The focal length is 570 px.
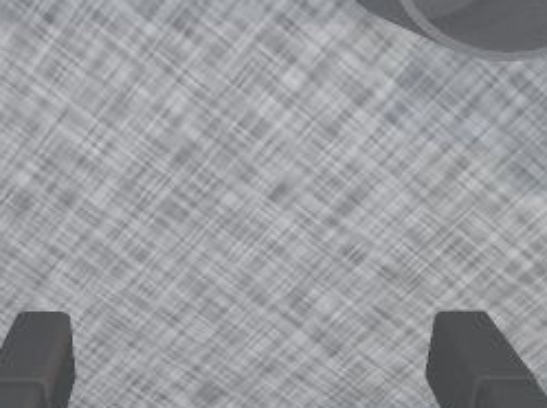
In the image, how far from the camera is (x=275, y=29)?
10.64 inches

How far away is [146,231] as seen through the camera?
1.019 ft

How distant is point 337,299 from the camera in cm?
33.8

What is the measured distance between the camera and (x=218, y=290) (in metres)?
0.330

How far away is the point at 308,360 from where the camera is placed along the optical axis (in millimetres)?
355

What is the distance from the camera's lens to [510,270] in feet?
1.110

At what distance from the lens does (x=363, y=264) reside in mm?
330

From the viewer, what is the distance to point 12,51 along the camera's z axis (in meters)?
0.263
